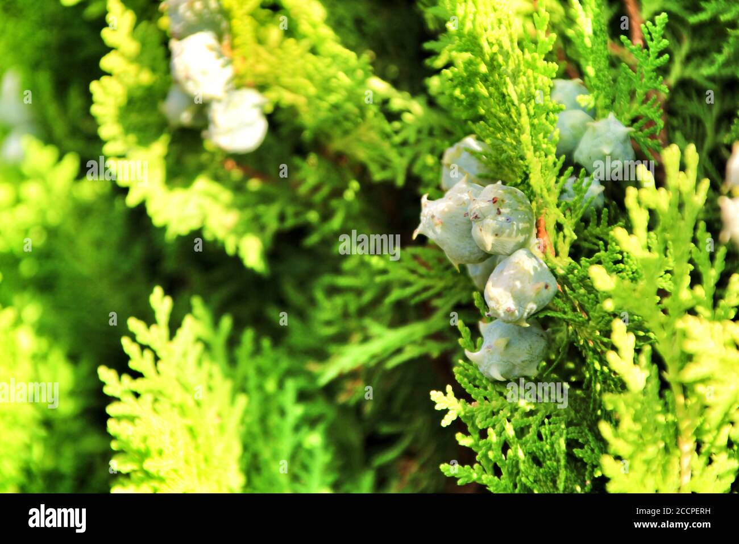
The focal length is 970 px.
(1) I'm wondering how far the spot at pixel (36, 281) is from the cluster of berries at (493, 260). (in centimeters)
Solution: I get 14.7 cm.
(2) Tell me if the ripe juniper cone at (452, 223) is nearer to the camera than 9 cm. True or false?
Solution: false
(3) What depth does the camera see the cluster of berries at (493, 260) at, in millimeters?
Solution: Its depth is about 192 mm.
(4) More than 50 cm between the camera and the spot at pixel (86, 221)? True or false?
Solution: false
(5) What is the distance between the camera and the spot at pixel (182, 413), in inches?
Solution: Close to 8.9 in.
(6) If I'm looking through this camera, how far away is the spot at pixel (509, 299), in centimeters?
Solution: I'd say 17.5 cm.
